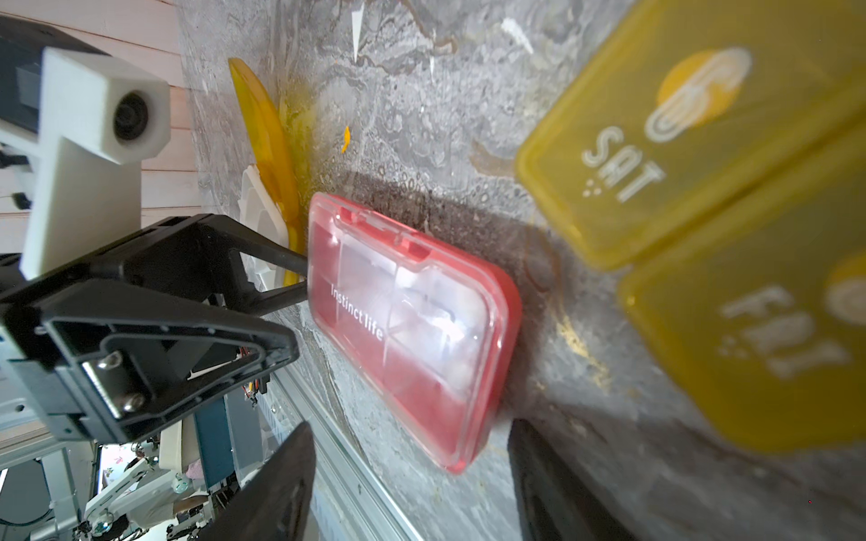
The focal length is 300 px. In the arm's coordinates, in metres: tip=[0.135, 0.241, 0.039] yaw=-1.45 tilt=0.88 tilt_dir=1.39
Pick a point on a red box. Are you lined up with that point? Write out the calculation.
Red box: at (416, 309)
Going straight down, the gripper lands at: (437, 425)
Gap right in the image ≈ -0.011 m
Gap up in the image ≈ 0.036 m
Image right, in the arm's axes = (cos(yaw), sin(yaw)) = (cos(-1.45), sin(-1.45)) = (0.121, -0.993)
Image up, in the arm's axes = (-sin(yaw), cos(yaw)) = (0.993, 0.121)
Move = gap right · image right + gap up · image up = -0.011 · (0.121, -0.993) + 0.036 · (0.993, 0.121) = (0.034, 0.015) m
Target = tip + move = (0.135, 0.241) + (0.034, 0.015) = (0.169, 0.256) m
Distance to move = √(0.034² + 0.015²) = 0.037 m
Lined up (within 0.02 m)? 0.037 ≥ 0.02, so no
